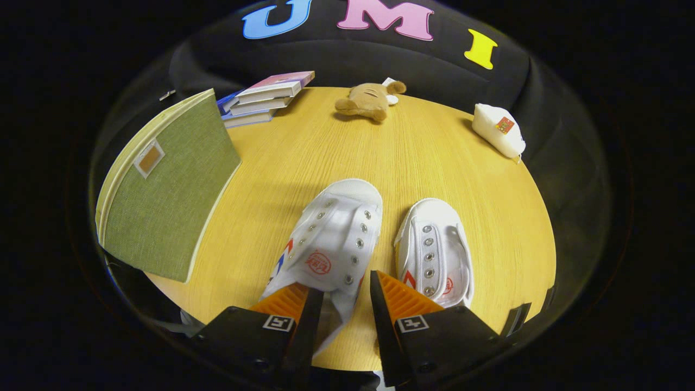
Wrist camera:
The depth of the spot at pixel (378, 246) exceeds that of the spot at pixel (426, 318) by 15 cm.
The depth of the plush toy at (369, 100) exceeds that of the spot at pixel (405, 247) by 16 cm.
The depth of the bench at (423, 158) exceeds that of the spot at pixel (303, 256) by 17 cm.
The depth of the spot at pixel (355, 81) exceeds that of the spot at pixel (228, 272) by 36 cm.
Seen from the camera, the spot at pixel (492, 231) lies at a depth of 22 cm.
